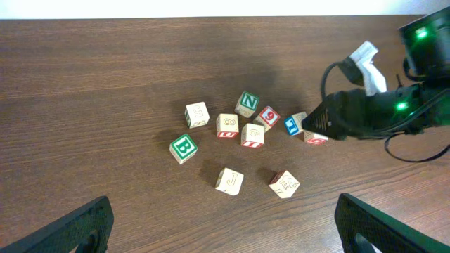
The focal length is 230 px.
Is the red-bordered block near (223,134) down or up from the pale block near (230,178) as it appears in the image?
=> up
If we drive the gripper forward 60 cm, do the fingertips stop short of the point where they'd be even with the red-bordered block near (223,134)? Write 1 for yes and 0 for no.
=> 0
